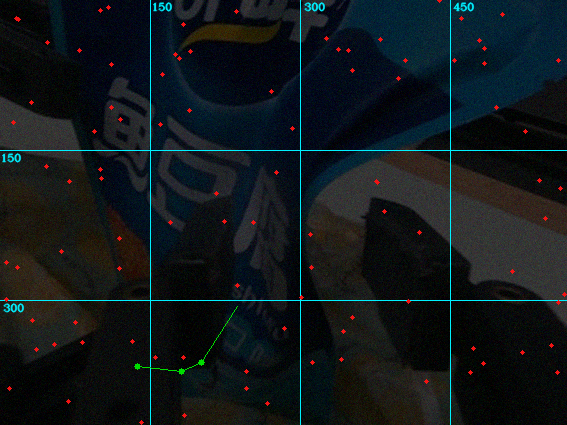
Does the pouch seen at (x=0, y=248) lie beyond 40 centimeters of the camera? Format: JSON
{"estimate": false}
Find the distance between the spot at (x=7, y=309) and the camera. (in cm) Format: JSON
{"estimate_cm": 16.9}
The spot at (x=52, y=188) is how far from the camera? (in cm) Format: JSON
{"estimate_cm": 21.1}
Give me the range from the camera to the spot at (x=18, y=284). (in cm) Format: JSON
{"estimate_cm": 17.5}
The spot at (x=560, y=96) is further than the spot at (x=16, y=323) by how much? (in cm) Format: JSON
{"estimate_cm": 127.6}
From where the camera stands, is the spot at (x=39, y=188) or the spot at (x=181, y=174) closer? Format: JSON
{"estimate": "spot at (x=181, y=174)"}
